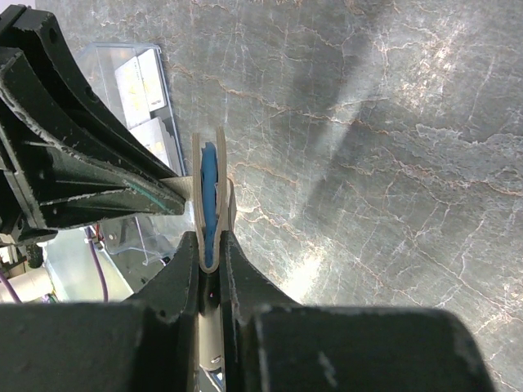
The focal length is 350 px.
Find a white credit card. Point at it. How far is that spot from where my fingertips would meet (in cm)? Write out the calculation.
Where the fingertips would meet: at (212, 238), depth ≈ 14.9 cm
White credit card: at (148, 57), depth ≈ 33.3 cm
Forward = object depth - fingertip depth = 33.3 - 14.9 = 18.4 cm
Right of the fingertips ≈ -6.2 cm
Down from the fingertips ≈ -15.0 cm
Straight-line distance = sqrt(forward^2 + right^2 + down^2) = sqrt(18.4^2 + (-6.2)^2 + (-15.0)^2) = 24.5 cm
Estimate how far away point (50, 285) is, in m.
0.992
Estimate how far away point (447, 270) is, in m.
0.184
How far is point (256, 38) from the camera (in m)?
0.239
